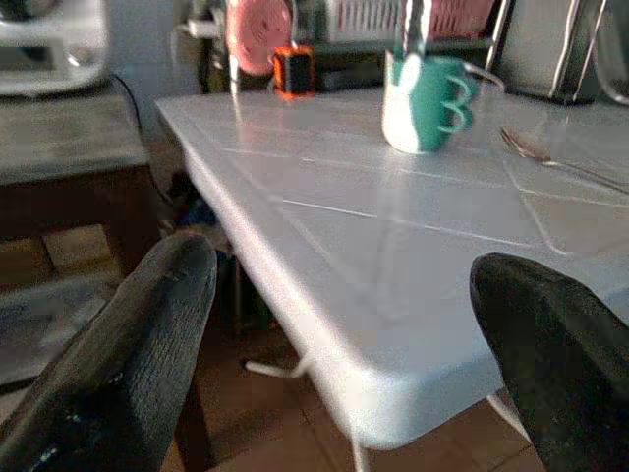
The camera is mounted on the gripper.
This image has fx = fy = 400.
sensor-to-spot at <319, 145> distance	47.8 cm.
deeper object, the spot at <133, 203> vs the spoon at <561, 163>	The spot at <133, 203>.
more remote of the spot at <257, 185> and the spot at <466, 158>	The spot at <466, 158>.
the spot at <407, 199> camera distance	34.4 cm.
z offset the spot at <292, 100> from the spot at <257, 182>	33.2 cm.
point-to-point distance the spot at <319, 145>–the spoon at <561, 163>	26.1 cm.
